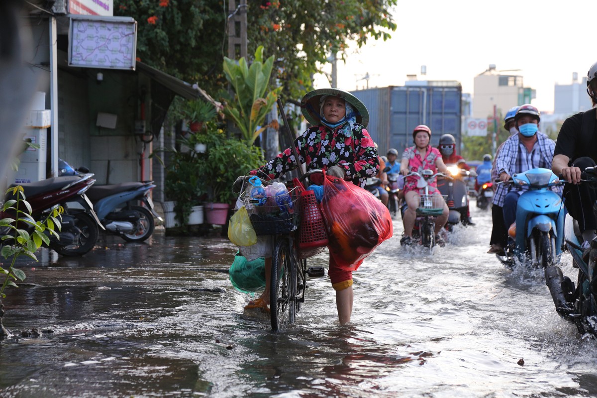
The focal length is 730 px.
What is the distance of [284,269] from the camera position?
5.01 meters

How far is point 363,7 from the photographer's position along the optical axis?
20703 mm

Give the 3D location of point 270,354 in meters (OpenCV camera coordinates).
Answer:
(-0.16, 0.89, 4.16)

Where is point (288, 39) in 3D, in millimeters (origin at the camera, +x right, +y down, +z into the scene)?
(-282, -4422, 20141)

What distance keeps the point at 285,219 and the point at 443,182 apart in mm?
7285

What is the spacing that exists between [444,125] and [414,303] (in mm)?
22244

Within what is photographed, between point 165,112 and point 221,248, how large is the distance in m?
6.01

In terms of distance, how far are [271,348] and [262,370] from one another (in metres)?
0.53

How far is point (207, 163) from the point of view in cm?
1252

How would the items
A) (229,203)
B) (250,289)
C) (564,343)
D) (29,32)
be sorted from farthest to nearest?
(229,203)
(250,289)
(564,343)
(29,32)

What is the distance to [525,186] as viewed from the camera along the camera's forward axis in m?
7.25

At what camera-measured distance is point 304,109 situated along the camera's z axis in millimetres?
5422

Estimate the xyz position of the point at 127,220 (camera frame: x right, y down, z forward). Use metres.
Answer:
(-2.60, 0.32, 11.05)

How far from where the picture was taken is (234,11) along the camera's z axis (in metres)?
15.6

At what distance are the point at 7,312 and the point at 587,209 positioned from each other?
13.2 feet

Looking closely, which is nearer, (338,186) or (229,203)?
(338,186)

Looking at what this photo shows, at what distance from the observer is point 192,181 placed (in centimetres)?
1270

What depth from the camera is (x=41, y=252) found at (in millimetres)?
9438

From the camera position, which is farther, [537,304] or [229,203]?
[229,203]

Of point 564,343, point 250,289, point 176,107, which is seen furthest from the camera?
point 176,107

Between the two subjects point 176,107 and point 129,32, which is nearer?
point 129,32

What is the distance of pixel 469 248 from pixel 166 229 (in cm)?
530

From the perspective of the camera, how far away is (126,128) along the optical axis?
50.1 ft
